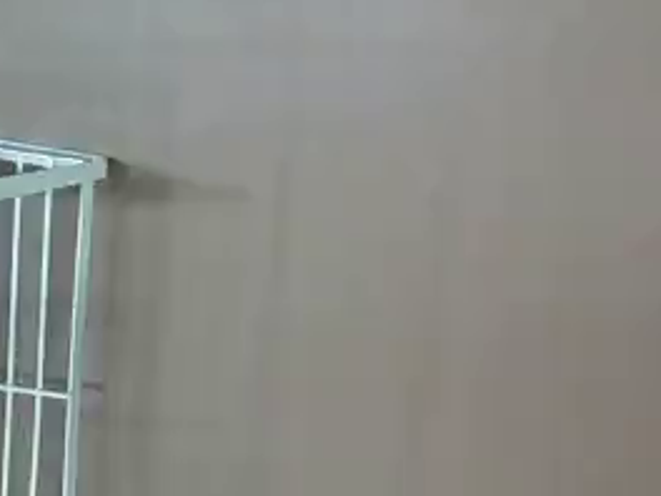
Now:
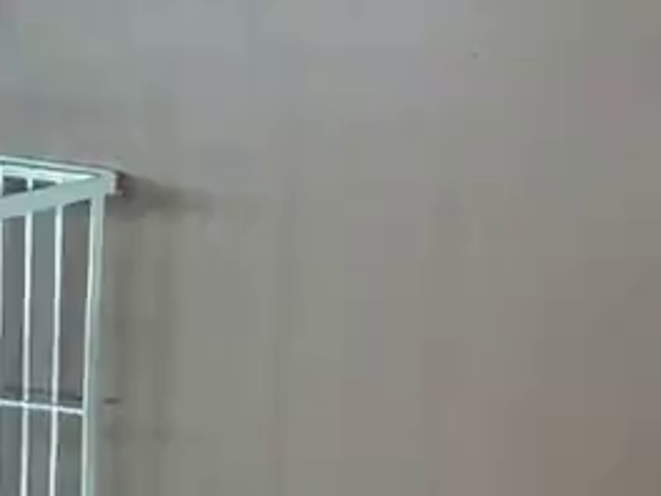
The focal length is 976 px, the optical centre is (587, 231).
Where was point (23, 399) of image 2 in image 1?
[7, 382]
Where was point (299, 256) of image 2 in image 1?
[288, 246]
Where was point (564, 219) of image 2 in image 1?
[554, 215]
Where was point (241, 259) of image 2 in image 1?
[230, 247]
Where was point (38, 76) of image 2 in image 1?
[31, 59]
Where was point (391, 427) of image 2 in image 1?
[376, 419]
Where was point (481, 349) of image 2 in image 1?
[468, 343]
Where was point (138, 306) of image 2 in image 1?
[126, 292]
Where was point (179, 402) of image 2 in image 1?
[163, 389]
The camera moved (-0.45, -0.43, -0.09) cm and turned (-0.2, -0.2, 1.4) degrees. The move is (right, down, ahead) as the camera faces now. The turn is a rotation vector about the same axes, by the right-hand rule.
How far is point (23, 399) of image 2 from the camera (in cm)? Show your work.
Match in image 1: (7, 382)
Lens distortion: too large to triangulate
Depth ≈ 65.0 cm
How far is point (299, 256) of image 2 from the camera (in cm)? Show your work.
Match in image 1: (288, 246)
Lens distortion: small
With the camera's turn undone = (288, 246) rotated by (0.2, 0.2, -1.4) degrees = (292, 250)
Parallax in x = 292 − 299 = -7 px, too small to triangulate
Depth ≈ 63.2 cm
